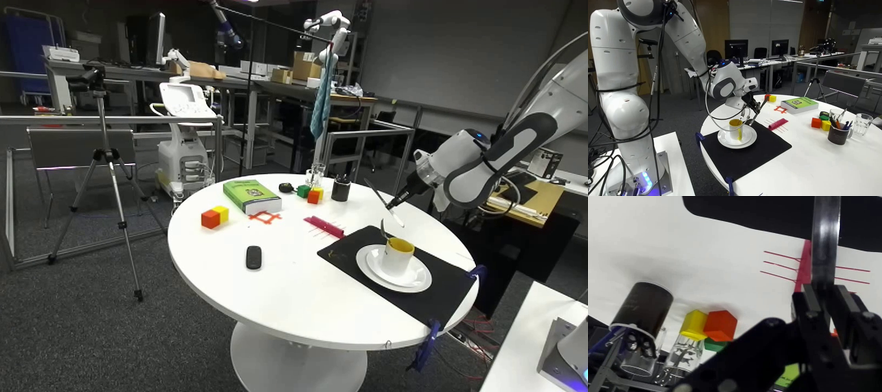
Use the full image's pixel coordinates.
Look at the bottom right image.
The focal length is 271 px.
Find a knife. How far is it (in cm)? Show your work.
Pixel: (826, 219)
Edges: (813, 218), (839, 220)
Apparent span = √((839 − 813)² + (220 − 218)²) = 26 px
Physical span ≈ 1.6 cm
Distance = focal length × physical span / apparent span = 271 × 1.6 / 26 = 16.7 cm
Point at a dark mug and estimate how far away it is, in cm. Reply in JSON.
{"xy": [645, 305], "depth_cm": 52.9}
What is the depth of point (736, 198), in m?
0.347
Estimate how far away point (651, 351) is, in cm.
51.2
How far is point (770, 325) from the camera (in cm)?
12.1
